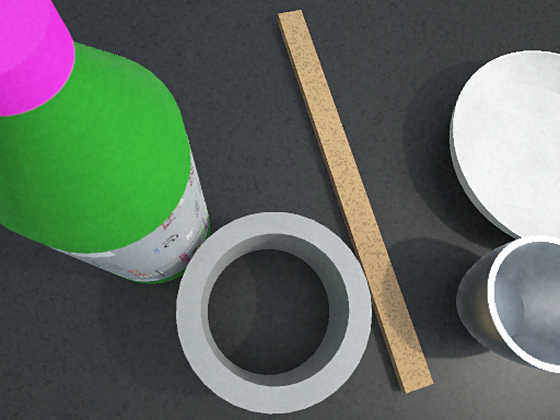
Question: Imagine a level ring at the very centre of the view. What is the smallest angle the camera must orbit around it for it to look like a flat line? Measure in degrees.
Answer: 73°

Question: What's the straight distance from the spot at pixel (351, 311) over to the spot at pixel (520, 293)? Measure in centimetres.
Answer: 13.5 centimetres

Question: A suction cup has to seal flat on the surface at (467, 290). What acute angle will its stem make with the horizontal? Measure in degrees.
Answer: 10°

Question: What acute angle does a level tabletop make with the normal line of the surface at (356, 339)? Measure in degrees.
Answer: 90°

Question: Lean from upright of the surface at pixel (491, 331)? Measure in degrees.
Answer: 2°

